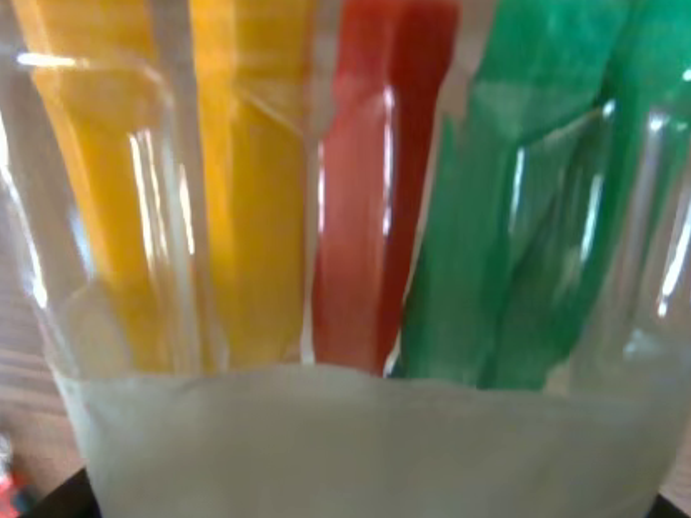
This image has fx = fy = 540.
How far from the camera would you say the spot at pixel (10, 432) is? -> 0.253 meters
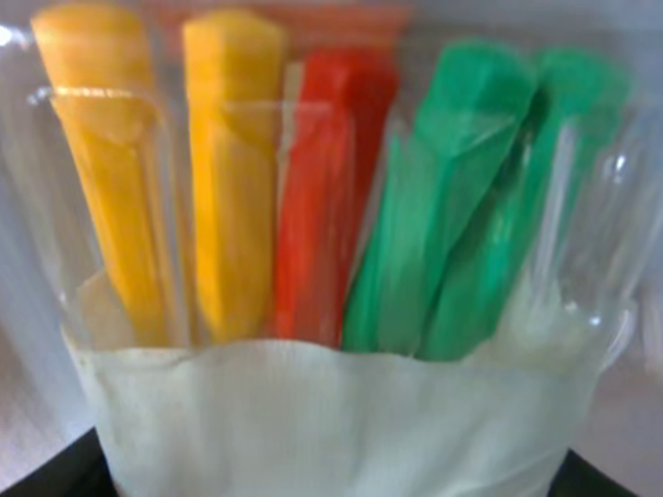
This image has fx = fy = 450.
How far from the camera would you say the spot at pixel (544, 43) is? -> 0.173 meters
